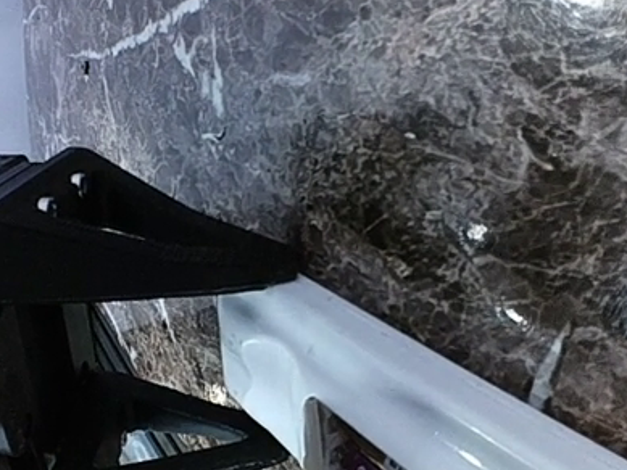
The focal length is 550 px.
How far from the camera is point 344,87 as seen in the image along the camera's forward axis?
0.388 feet

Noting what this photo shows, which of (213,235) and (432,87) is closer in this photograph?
(432,87)

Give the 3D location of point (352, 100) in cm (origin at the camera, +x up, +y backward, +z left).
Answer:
(2.9, -11.7, -0.8)

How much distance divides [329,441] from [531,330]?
0.178 ft

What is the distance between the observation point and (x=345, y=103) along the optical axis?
11.9cm

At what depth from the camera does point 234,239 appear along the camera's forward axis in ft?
0.45

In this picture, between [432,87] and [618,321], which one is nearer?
[618,321]

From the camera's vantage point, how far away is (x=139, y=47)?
0.22 metres

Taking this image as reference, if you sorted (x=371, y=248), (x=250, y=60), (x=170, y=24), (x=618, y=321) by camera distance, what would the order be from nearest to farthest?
(x=618, y=321), (x=371, y=248), (x=250, y=60), (x=170, y=24)

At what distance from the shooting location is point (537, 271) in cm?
8.7

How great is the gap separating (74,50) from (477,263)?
12.34 inches

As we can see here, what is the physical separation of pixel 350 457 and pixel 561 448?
0.167 feet

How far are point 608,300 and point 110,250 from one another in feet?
0.32

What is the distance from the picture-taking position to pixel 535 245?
86 mm

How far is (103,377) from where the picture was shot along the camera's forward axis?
0.580ft

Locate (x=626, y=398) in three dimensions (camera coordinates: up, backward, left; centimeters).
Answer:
(-2.6, -7.6, -5.0)

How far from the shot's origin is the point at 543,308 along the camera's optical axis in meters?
0.09

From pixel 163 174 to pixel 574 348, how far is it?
176mm

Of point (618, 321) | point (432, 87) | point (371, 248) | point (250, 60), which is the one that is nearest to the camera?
point (618, 321)

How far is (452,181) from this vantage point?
0.324 feet

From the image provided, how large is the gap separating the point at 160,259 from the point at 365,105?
5.6 cm

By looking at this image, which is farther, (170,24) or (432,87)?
(170,24)

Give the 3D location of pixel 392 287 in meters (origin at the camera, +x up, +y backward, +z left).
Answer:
(-0.011, -0.118, -0.017)
